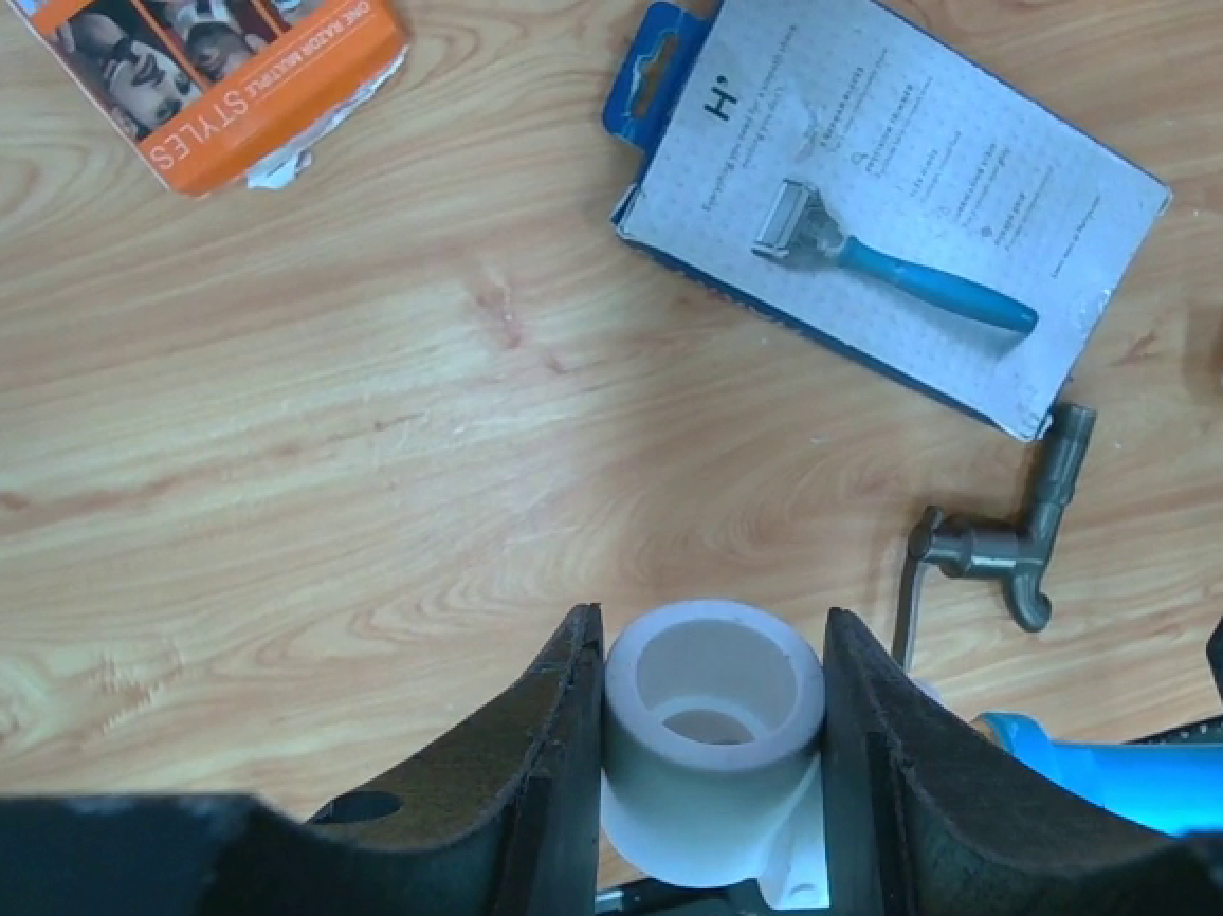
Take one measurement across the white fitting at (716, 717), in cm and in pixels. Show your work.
Actual size ≈ 4.3 cm
Opposite edges: (716, 601), (716, 885)
Apparent size = 885 - 601 = 284 px
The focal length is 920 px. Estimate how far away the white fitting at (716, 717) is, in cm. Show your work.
Distance from the camera = focal length × actual size / apparent size = 920 × 4.3 / 284 = 13.9 cm
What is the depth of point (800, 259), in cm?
34.9
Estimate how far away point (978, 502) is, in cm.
42.3
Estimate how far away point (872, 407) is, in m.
0.40
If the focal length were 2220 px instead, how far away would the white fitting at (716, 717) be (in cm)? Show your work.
Distance from the camera = focal length × actual size / apparent size = 2220 × 4.3 / 284 = 33.6 cm
